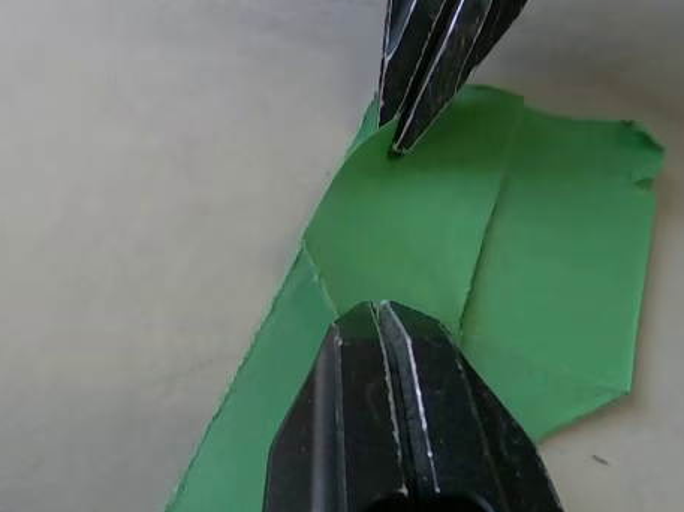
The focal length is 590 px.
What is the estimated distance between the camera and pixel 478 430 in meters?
0.064

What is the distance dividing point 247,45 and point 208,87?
0.067 ft

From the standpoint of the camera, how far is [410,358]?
0.232 ft

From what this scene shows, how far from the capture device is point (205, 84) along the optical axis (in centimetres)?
15.9

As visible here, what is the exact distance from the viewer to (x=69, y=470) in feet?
0.316

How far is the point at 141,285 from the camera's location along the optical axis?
0.396 ft

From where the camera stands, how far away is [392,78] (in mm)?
137

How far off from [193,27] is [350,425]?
14.6 centimetres

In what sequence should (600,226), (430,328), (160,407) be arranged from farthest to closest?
1. (600,226)
2. (160,407)
3. (430,328)

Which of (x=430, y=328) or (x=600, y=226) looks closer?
(x=430, y=328)

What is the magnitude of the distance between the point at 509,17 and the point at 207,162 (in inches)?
3.06

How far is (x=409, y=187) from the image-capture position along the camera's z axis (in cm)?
13.6

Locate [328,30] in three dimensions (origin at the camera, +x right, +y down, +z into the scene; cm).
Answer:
(-0.4, -6.6, 17.5)

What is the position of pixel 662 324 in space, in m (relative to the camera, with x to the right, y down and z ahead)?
(0.067, 0.014, 0.123)

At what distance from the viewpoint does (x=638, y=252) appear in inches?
5.19

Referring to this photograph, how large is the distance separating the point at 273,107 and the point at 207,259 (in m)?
0.050

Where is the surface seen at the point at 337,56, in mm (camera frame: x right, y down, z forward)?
(-1, -56, 168)

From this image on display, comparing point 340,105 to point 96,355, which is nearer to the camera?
point 96,355

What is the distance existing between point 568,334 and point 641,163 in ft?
0.178

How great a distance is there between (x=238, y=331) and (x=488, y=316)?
50 mm

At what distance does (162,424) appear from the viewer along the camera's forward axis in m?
0.102

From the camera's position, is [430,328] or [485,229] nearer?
[430,328]

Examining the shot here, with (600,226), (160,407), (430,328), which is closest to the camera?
(430,328)
